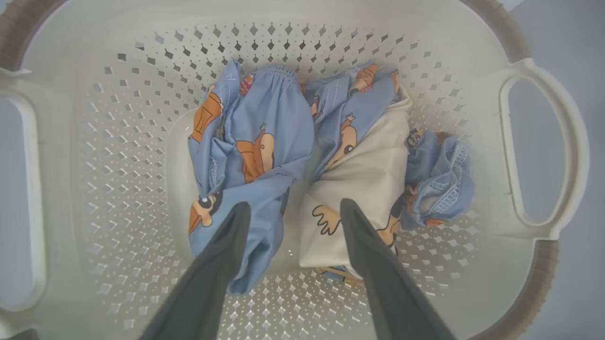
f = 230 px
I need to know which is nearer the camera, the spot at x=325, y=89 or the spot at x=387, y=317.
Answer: The spot at x=387, y=317.
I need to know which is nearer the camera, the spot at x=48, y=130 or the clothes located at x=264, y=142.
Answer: The spot at x=48, y=130.
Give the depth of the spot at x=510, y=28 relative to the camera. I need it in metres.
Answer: 0.134 m.
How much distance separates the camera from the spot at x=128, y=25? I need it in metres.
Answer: 0.132 m.
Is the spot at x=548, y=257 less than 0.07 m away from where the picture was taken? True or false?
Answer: False.
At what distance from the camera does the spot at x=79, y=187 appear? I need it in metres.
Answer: 0.134 m.
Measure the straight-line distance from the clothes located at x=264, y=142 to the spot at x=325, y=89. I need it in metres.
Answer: 0.069 m.
